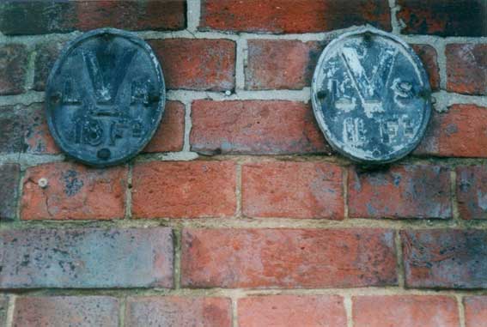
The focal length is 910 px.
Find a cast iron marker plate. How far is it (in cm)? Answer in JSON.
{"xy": [104, 97], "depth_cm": 95.7}
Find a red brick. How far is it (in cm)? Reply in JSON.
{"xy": [288, 258], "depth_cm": 92.7}
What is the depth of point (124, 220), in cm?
93.6
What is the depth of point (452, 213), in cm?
94.8
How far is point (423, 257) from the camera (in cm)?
93.2
